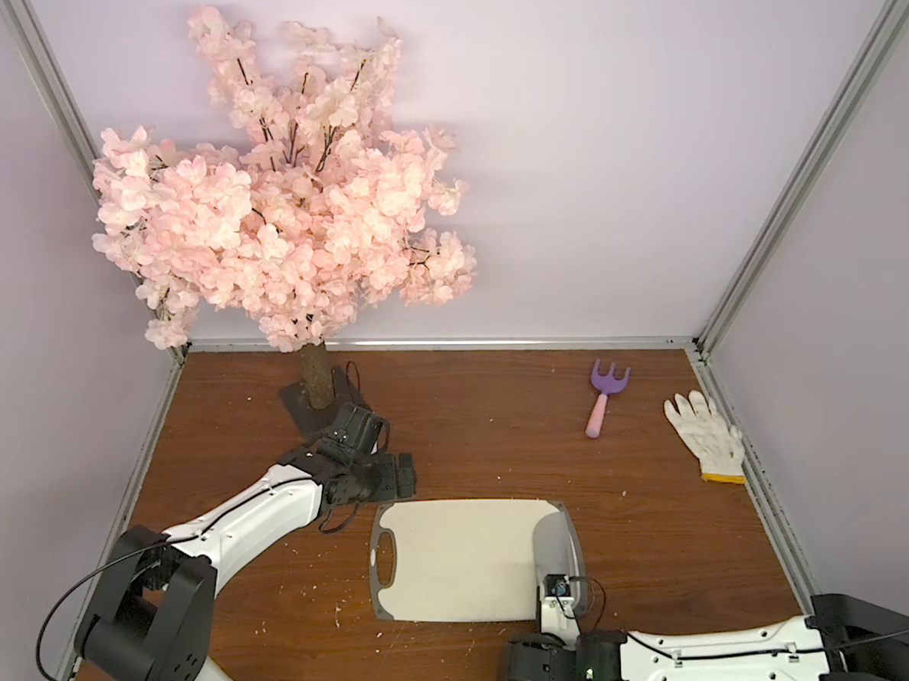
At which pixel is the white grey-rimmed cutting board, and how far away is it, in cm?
(461, 561), 91.8 cm
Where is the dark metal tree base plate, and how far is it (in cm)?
(313, 421), 110.6 cm
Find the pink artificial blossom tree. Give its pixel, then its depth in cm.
(290, 221), 73.6 cm
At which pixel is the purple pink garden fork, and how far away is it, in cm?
(610, 383), 115.1 cm
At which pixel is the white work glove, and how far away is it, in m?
(718, 447), 1.053 m
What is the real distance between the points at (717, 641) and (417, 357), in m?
0.824
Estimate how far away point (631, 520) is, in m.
0.970
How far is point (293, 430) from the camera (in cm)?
110.5
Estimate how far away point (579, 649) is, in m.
0.607
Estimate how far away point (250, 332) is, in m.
0.855
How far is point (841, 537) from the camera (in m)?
0.984
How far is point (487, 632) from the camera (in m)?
0.847
